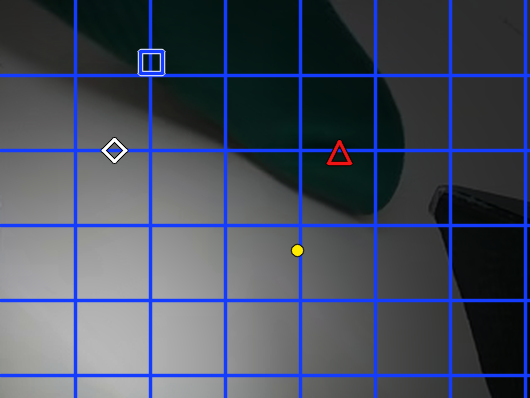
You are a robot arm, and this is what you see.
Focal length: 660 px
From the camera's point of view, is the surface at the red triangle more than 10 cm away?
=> yep
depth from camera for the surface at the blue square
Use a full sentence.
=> The surface at the blue square has a depth from the camera of 16.7 cm.
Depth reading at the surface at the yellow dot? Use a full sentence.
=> The surface at the yellow dot has a depth from the camera of 17.8 cm.
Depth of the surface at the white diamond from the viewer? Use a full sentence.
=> In camera coordinates, the surface at the white diamond has a depth of 17.0 cm.
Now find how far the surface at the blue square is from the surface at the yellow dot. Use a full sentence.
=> Measured point to point, the surface at the yellow dot and the surface at the blue square are 6.3 cm apart.
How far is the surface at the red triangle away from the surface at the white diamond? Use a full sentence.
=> As the crow flies, the surface at the red triangle to the surface at the white diamond is 6.4 cm.
